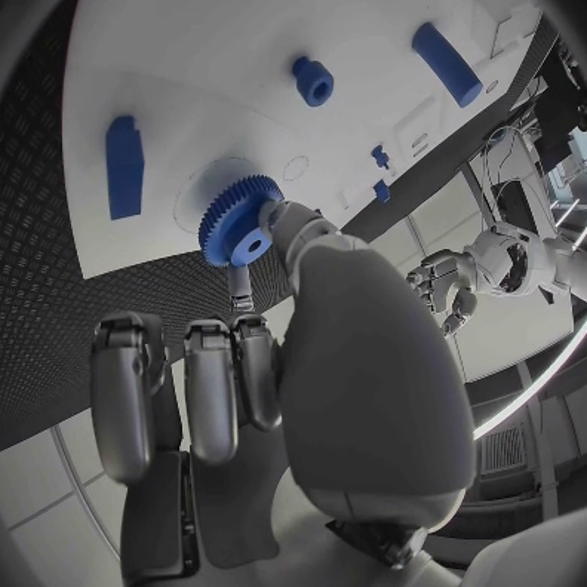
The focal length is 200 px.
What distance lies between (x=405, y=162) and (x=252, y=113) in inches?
10.64

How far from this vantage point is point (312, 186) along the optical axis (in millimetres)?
188

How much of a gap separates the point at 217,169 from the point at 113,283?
12.0 cm

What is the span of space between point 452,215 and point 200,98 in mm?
1518

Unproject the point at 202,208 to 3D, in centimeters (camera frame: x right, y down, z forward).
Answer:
(-6.4, -4.8, 12.8)

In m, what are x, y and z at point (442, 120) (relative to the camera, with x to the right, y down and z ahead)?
(0.186, -0.175, 0.175)

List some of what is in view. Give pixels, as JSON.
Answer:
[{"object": "blue gear", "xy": [239, 221]}]

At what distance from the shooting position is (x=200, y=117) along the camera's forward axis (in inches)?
2.87

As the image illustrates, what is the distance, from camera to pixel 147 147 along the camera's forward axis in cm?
6.8

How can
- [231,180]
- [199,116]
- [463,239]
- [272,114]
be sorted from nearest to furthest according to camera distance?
[199,116]
[272,114]
[231,180]
[463,239]

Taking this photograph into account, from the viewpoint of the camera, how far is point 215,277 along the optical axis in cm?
25.8

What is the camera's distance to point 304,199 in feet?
0.667

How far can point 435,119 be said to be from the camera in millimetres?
167

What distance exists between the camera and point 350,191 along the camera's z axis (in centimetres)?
25.6

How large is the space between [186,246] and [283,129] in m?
0.107

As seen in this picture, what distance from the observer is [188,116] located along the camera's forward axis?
69 mm

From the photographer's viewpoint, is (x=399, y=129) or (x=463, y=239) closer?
(x=399, y=129)

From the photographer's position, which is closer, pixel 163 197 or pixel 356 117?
pixel 163 197
